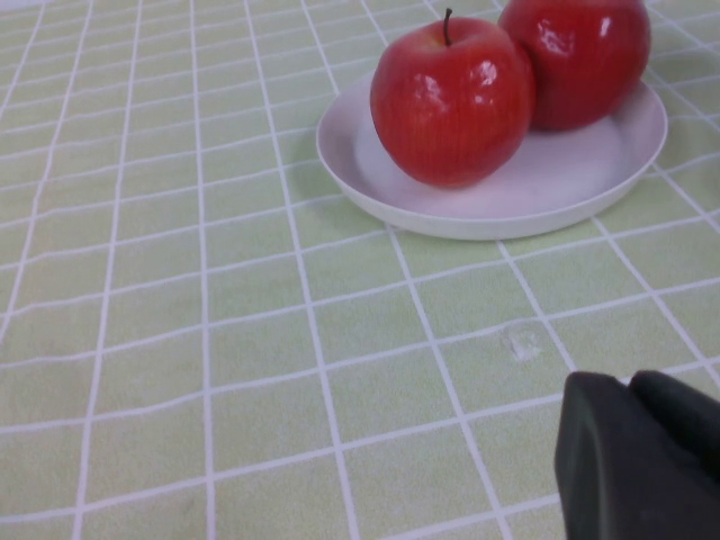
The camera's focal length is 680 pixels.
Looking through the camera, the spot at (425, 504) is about 0.233 metres away.
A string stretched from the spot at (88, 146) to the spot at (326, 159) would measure 0.182 metres.
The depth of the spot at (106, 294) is 0.338 metres.
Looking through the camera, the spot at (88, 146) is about 0.453 metres away.
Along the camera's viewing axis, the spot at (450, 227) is 0.319 metres out.
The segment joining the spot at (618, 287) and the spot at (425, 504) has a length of 0.130 metres.
